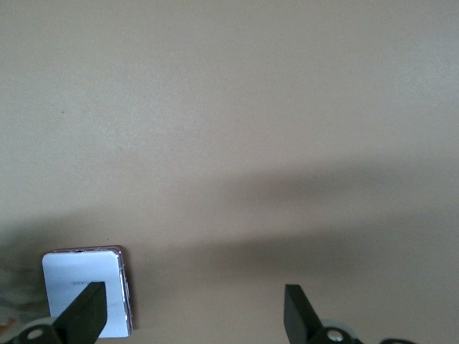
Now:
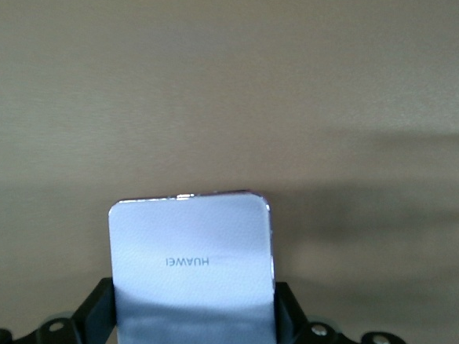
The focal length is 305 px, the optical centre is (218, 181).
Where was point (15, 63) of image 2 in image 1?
[351, 51]
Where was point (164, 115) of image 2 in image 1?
[447, 68]
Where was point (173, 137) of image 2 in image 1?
[454, 80]
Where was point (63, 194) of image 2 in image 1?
[387, 127]
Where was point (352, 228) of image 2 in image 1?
out of view
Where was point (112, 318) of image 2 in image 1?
on the gripper
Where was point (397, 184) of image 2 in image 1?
out of view
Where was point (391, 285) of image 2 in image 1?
out of view
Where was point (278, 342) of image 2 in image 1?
on the gripper
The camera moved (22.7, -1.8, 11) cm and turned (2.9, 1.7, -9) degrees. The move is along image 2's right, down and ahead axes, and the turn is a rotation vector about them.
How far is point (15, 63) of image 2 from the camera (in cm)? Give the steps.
Match in image 1: (351, 51)
Lens distortion: small
With the camera's turn undone = (351, 51) rotated by (-2.9, -1.7, 9) degrees = (355, 91)
Parallax in x = 355 − 15 = 340 px
Pixels from centre = 355 − 218 = 137 px
Depth = (focal length × move right − pixels from centre × move ahead) ÷ parallax = (305 × 22.7 − 137 × 11) ÷ 340 = (6923.5 − 1507) ÷ 340 = 5416.5 ÷ 340 = 15.9 cm
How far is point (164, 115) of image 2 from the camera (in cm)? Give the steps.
Match in image 1: (447, 68)
Lens distortion: small
With the camera's turn undone = (447, 68) rotated by (-2.9, -1.7, 9) degrees = (443, 122)
Parallax in x = 443 − 164 = 279 px
Pixels from centre = 443 − 218 = 225 px
Depth = (focal length × move right − pixels from centre × move ahead) ÷ parallax = (305 × 22.7 − 225 × 11) ÷ 279 = (6923.5 − 2475) ÷ 279 = 4448.5 ÷ 279 = 15.9 cm
